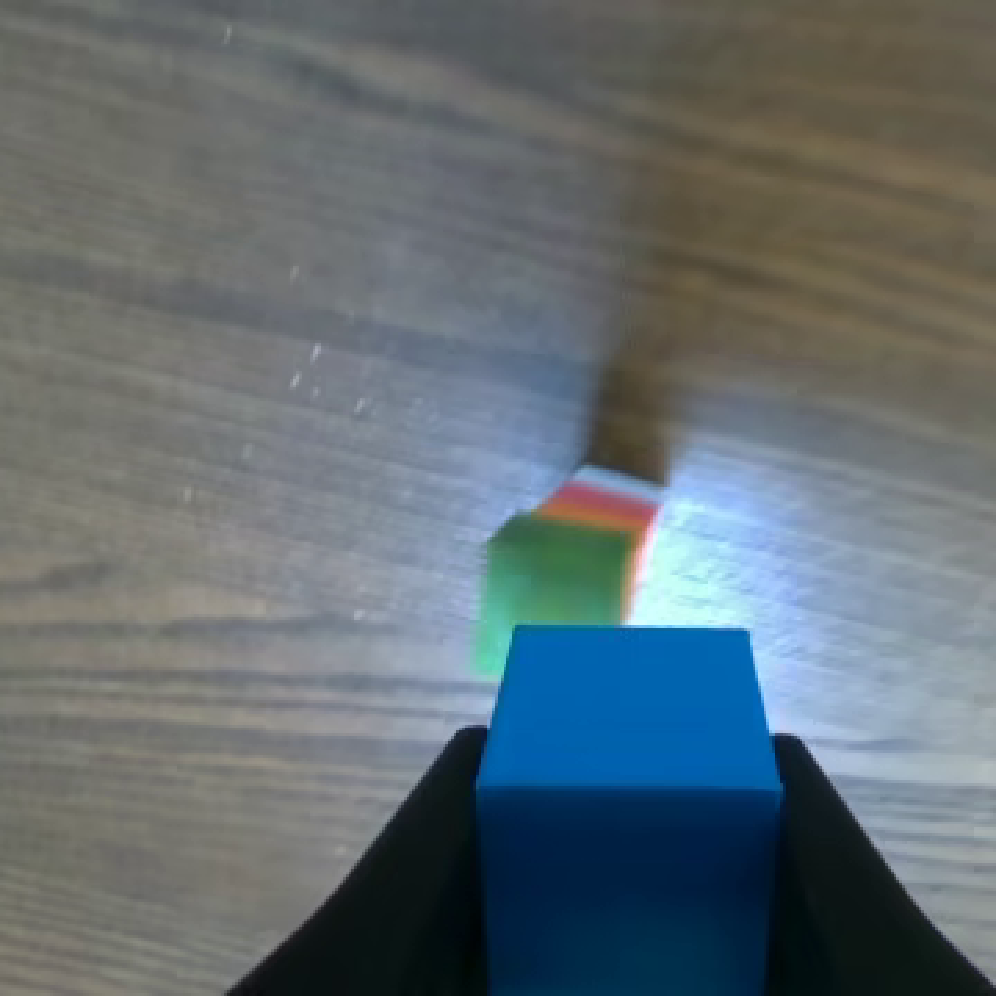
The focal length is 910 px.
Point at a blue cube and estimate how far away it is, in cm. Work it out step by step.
Position in the image: (629, 776)
Edges: (477, 812), (778, 812)
Apparent span = 778 - 477 = 301 px
Physical span ≈ 2.6 cm
Distance from the camera = focal length × physical span / apparent span = 910 × 2.6 / 301 = 7.9 cm
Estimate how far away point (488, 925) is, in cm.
7.8
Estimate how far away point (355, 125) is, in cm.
25.3
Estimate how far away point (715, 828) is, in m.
0.078
